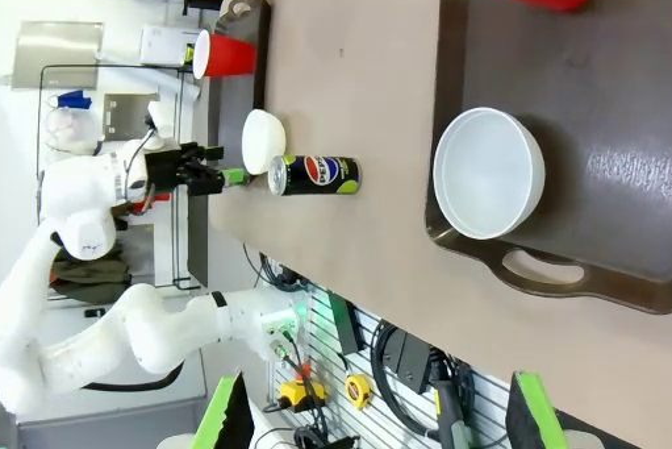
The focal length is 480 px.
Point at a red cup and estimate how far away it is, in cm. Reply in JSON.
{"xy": [224, 54], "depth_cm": 81.5}
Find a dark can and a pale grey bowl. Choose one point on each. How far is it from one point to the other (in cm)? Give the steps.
Dark can: pixel (320, 174), depth ~ 59.8 cm
Pale grey bowl: pixel (487, 174), depth ~ 44.9 cm
Difference in the image plane ~ 17.8 cm
Depth difference = 59.8 - 44.9 = 14.9 cm
Total distance = sqrt(difference in the image plane**2 + depth difference**2) = sqrt(17.8**2 + 14.9**2) = 23.2 cm
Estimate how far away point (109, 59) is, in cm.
334.2
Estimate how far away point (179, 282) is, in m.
4.326
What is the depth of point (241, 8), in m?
0.936
